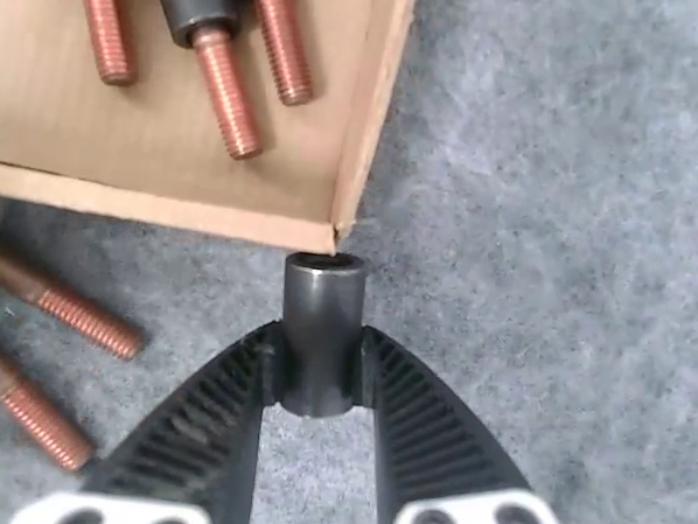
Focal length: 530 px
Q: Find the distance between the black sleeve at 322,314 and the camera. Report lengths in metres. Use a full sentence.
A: The depth of the black sleeve at 322,314 is 0.116 m.
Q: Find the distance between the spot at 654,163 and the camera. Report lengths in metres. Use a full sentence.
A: The depth of the spot at 654,163 is 0.160 m.
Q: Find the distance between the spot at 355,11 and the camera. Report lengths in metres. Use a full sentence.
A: The depth of the spot at 355,11 is 0.148 m.
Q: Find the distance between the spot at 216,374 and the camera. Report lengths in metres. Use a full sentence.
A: The depth of the spot at 216,374 is 0.107 m.
